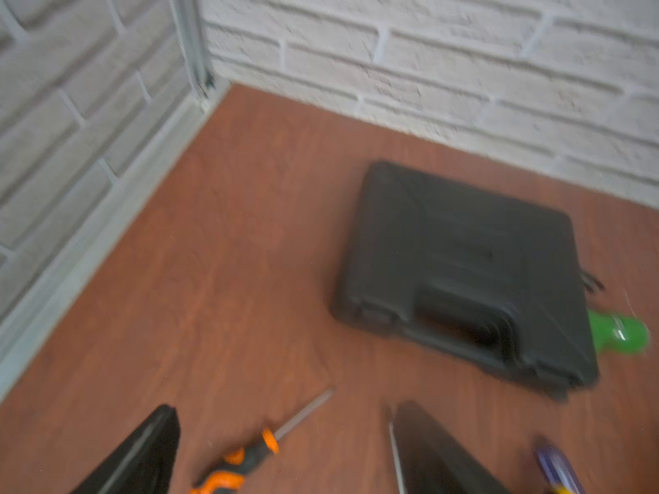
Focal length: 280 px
- How should the TCP move, along its own three axes, to reach the black-and-yellow screwdriver, in millimetres?
- Left by 48 mm / down by 166 mm / forward by 67 mm
- Relative to my fingertips, how far to the side is the moulded black tool case located at (461, 271), in millimetres?
- Right by 170 mm
- Along the gripper's forward direction, how far do the fingertips have left to the moulded black tool case located at (461, 271), in millimetres?
- ~173 mm
